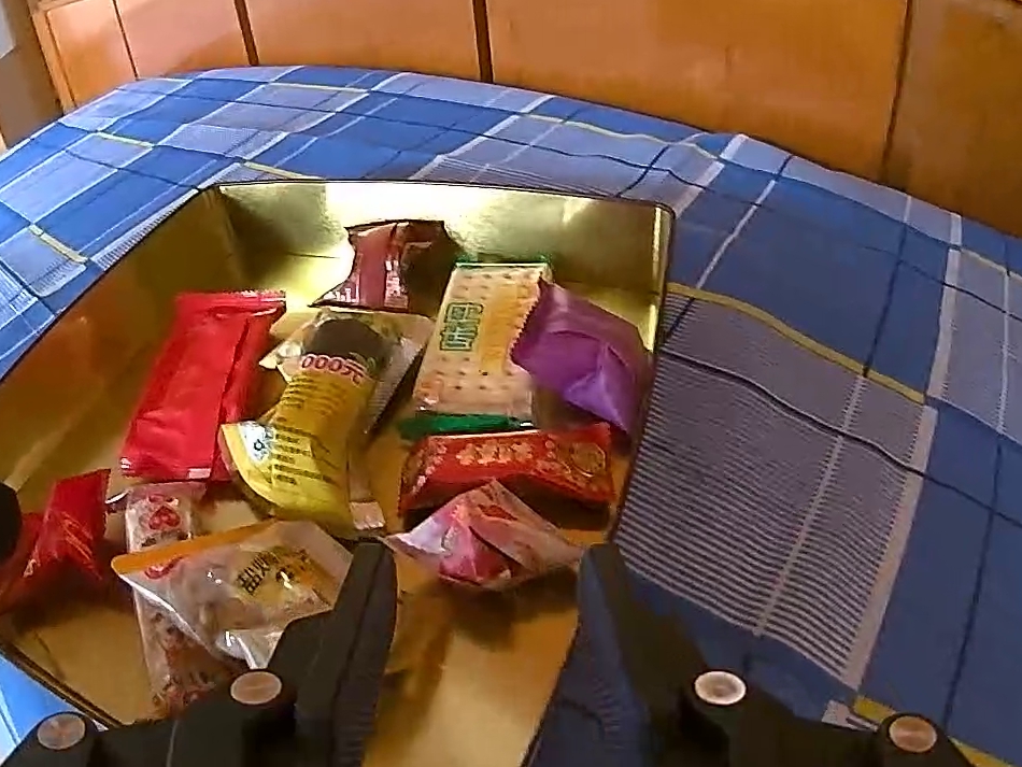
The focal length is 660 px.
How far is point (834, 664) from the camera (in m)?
0.182
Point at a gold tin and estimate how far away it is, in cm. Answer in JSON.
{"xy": [473, 670], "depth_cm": 19.5}
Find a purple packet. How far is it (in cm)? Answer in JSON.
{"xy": [581, 350], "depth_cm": 24.6}
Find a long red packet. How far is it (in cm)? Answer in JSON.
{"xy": [204, 374], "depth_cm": 27.8}
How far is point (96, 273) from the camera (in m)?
0.405
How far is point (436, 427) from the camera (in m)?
0.254
